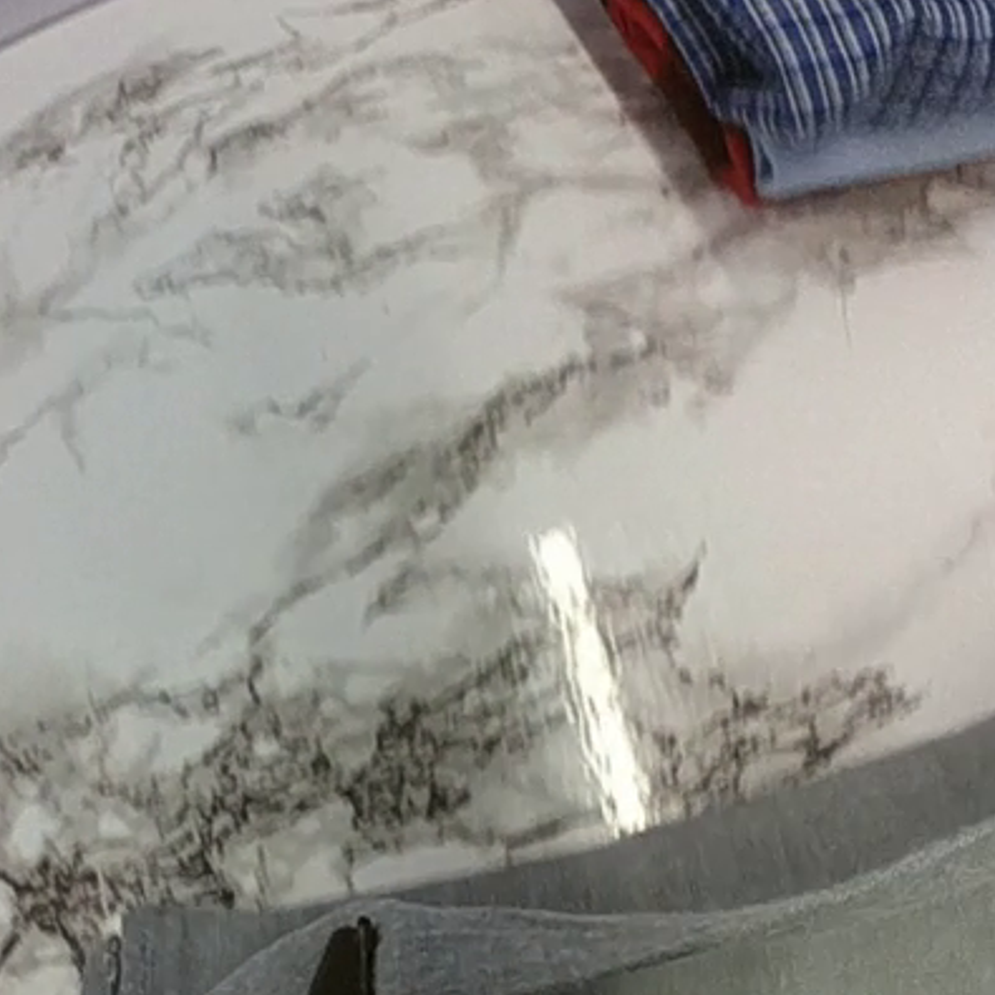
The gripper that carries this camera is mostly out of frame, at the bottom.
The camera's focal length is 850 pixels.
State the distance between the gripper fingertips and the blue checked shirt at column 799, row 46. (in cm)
Around 16.6 centimetres to the blue checked shirt at column 799, row 46.
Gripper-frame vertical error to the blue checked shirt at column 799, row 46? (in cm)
The gripper's vertical error to the blue checked shirt at column 799, row 46, expressed in its own frame, is 11.5 centimetres up.
